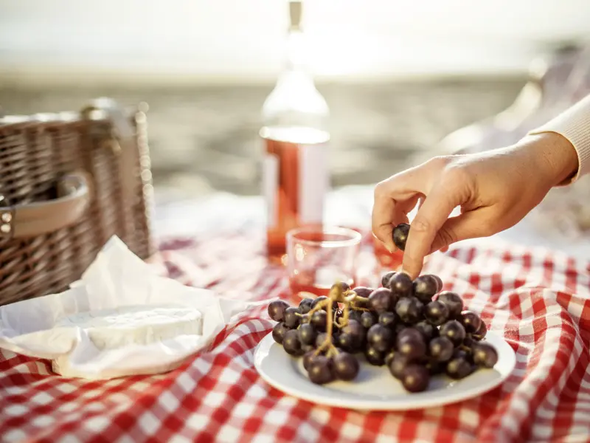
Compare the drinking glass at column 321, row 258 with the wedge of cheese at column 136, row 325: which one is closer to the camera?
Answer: The wedge of cheese sits closer.
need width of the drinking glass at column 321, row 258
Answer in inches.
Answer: About 3.1 inches.
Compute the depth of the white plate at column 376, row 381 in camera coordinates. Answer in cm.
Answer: Approximately 64.7 centimeters.
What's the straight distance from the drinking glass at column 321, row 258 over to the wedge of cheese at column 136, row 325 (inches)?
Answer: It comes to 9.0 inches.
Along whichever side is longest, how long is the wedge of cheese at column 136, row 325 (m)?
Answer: It measures roughly 0.129 meters.
